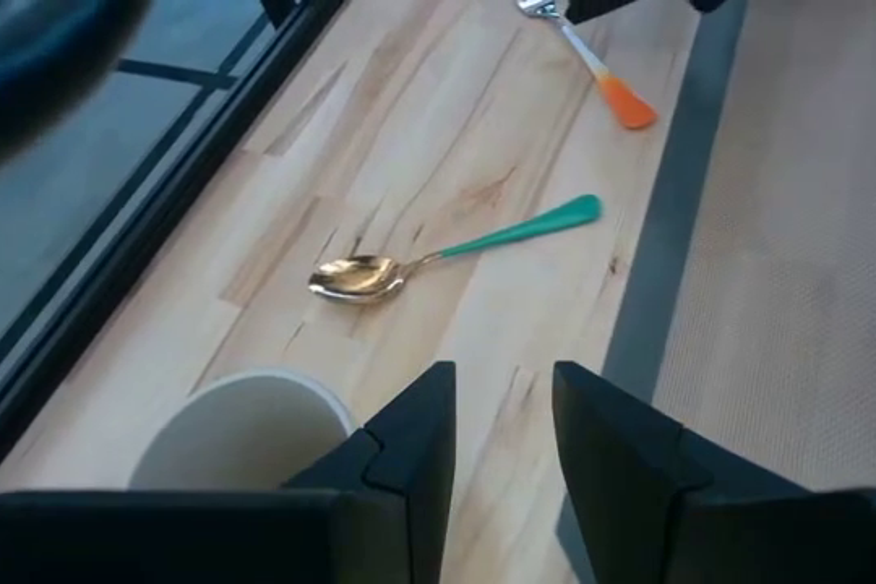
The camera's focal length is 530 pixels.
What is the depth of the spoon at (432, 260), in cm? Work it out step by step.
Physical size ≈ 17.1 cm
Endpoints: (313, 292), (597, 218)
Apparent size = √((597 − 313)² + (292 − 218)²) = 293 px
Distance from the camera = focal length × physical size ÷ apparent size = 530 × 17.1 ÷ 293 = 30.9 cm
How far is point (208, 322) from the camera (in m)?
0.329
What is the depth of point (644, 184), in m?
0.303
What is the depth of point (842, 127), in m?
0.291
